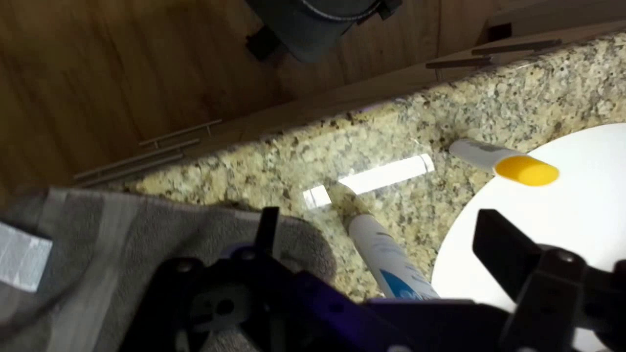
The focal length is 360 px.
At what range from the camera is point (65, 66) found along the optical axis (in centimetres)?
110.1

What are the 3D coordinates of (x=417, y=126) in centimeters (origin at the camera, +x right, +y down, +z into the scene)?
(11.5, -5.7, 39.6)

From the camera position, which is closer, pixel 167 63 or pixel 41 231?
pixel 41 231

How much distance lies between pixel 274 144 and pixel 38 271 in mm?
253

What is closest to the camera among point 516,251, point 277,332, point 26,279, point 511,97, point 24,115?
point 277,332

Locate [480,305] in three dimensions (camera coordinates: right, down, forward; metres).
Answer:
(0.045, 0.034, 0.096)

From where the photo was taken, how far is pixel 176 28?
1.11 metres

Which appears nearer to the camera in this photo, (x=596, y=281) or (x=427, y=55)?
(x=596, y=281)

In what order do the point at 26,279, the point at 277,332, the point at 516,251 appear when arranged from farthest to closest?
the point at 26,279
the point at 516,251
the point at 277,332

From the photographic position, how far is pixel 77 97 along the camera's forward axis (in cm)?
112.8

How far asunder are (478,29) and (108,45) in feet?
4.04

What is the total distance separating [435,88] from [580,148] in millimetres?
198

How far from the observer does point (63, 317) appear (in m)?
0.34

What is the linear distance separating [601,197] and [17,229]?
646 mm

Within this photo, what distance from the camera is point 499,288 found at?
0.47 metres

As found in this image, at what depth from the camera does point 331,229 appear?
0.41 metres

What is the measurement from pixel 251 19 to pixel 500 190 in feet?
3.18

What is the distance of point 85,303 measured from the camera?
347mm

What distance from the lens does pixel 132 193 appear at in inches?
14.55

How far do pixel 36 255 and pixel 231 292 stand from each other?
0.33 meters

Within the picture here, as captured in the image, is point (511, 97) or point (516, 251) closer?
point (516, 251)

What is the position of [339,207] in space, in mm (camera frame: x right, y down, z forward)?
(30, 34, 408)

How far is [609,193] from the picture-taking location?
0.45 metres
